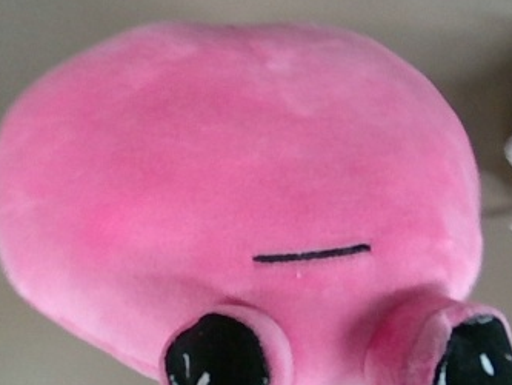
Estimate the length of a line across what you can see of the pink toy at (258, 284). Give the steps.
Actual span ~ 13.1 cm
Edge pixels: (80, 336), (479, 220)
Apparent span = sqrt((479 - 80)**2 + (336 - 220)**2) = 416 px
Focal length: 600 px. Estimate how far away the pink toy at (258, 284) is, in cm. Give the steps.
Distance from the camera = focal length * actual span / apparent span = 600 * 13.1 / 416 = 18.9 cm
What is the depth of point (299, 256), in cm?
17.0
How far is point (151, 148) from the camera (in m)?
0.184
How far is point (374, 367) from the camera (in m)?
0.166
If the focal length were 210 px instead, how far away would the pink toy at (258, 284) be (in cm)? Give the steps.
Distance from the camera = focal length * actual span / apparent span = 210 * 13.1 / 416 = 6.6 cm
